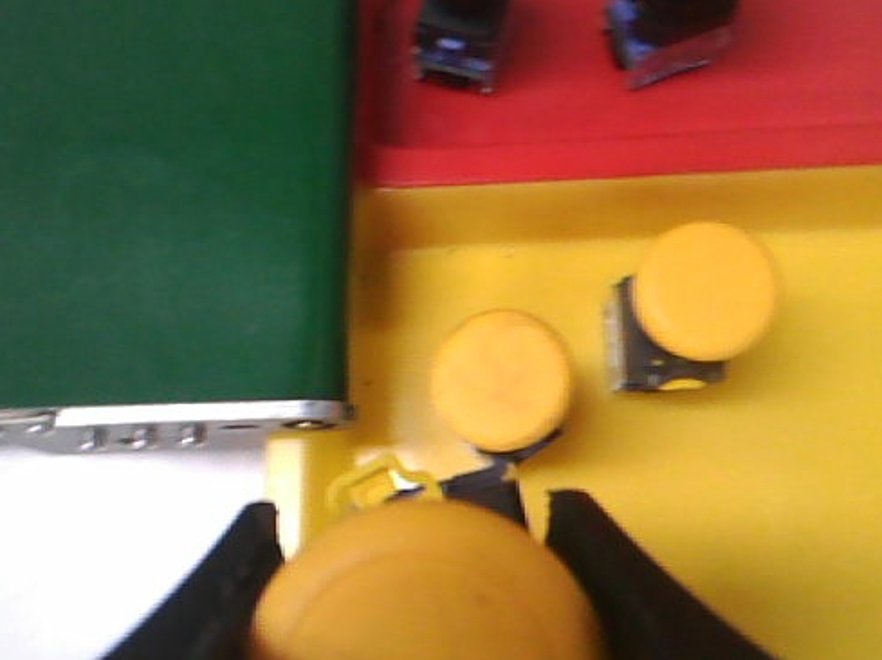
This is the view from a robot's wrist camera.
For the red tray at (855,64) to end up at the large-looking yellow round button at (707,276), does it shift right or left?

left

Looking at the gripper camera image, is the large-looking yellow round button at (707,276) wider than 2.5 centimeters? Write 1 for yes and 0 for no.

1

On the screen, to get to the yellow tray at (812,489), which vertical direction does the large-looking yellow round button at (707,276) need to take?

down

